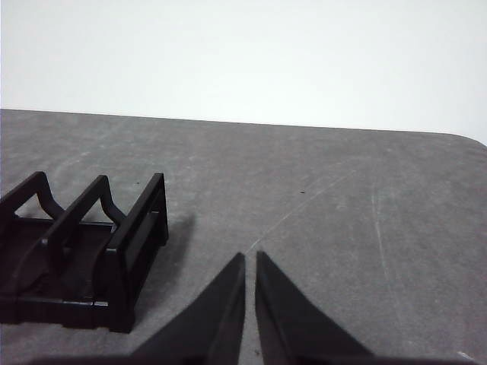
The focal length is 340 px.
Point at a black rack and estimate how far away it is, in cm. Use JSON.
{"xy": [74, 268], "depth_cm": 31.0}
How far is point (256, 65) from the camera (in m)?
0.677
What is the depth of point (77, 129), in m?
0.642
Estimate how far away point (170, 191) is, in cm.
45.2
